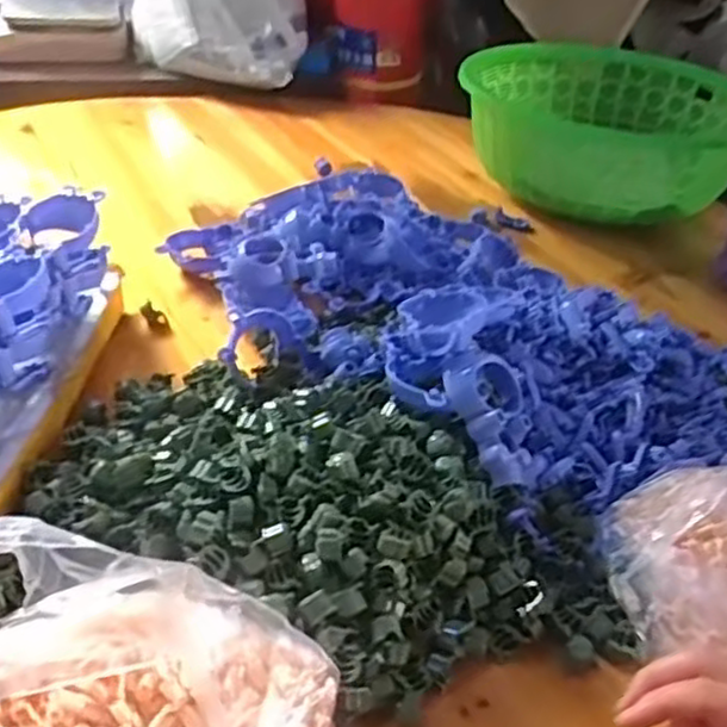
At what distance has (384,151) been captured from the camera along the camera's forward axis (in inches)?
43.68

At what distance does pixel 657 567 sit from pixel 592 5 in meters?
1.00

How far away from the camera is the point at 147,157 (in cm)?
104.2

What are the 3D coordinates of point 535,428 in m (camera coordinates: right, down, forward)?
(0.119, 0.045, 0.563)

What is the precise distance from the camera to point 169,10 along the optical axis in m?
1.21

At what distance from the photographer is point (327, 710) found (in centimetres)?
38.0

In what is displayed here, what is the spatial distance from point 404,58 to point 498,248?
23.69 inches

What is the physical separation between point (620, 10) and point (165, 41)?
64.4 centimetres

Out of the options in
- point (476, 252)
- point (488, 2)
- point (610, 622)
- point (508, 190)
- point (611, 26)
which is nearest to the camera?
point (610, 622)

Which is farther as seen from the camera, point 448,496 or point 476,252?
point 476,252

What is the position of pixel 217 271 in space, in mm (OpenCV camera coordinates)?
(-129, -80, 746)

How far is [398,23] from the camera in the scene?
124.7cm

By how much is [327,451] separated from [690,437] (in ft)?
0.87

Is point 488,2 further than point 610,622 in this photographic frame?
Yes

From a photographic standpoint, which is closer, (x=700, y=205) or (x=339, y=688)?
(x=339, y=688)

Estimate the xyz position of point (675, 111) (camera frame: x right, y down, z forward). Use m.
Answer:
(0.417, -0.335, 1.118)

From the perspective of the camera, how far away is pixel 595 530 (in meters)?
0.50

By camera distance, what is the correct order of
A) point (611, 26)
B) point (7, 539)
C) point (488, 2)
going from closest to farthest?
point (7, 539)
point (611, 26)
point (488, 2)

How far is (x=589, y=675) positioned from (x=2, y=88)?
1121 millimetres

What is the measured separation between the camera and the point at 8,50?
1.19 meters

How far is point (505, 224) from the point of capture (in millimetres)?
911

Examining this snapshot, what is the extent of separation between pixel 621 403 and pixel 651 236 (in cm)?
35.5

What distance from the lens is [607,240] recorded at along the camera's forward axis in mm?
892
